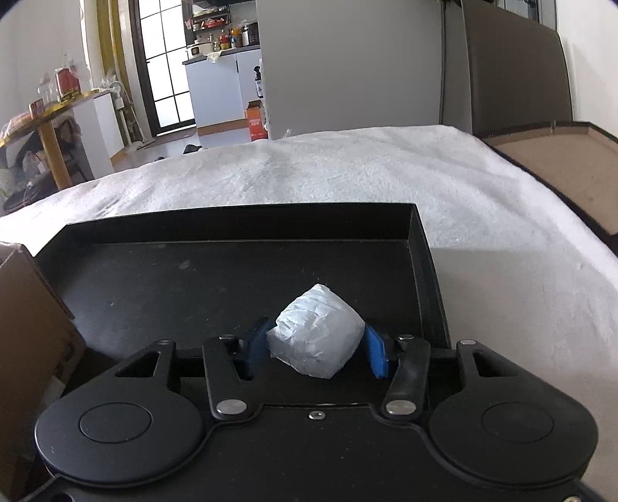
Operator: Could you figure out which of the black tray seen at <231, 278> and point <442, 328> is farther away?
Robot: the black tray seen at <231, 278>
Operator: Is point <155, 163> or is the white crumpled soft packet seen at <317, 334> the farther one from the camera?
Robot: point <155, 163>
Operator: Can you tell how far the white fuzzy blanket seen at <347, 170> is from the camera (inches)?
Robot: 14.1 inches
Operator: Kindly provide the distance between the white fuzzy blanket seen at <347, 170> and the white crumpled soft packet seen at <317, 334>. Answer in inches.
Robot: 11.1 inches
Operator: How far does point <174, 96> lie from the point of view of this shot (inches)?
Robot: 94.2 inches
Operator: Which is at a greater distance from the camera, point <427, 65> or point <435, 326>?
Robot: point <427, 65>
